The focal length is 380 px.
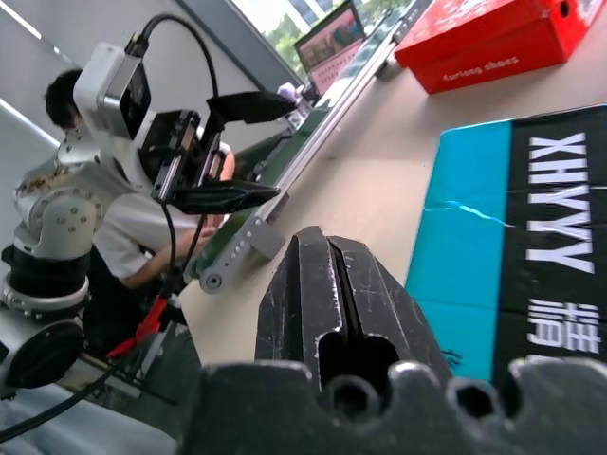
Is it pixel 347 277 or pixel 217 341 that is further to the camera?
pixel 217 341

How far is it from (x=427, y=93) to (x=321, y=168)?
17.4 centimetres

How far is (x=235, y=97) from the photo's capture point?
322mm

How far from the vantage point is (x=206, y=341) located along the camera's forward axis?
0.449 meters

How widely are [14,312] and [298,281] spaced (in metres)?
0.388

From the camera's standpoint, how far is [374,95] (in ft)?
1.985

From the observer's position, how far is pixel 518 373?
58 millimetres

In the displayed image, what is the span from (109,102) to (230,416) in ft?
0.850

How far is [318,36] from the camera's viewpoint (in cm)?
92.6

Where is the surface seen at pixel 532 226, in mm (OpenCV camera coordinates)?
(100, 0, 160)

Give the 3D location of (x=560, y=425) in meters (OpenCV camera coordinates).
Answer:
(0.035, 0.027, 0.050)

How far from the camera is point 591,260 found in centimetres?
13.7

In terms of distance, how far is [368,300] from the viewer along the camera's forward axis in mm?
69

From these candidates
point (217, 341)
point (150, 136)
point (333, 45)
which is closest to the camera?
point (150, 136)

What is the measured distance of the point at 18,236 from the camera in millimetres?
329

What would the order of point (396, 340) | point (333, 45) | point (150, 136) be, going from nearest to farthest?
point (396, 340) < point (150, 136) < point (333, 45)

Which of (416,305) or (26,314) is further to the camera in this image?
(26,314)

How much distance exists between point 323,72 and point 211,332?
75.2 centimetres

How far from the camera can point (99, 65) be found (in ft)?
0.840

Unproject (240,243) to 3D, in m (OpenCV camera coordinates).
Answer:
(-0.073, 0.021, 0.465)

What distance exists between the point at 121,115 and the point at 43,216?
0.132m

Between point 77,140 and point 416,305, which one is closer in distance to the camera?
point 416,305

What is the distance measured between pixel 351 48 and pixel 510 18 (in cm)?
62.0
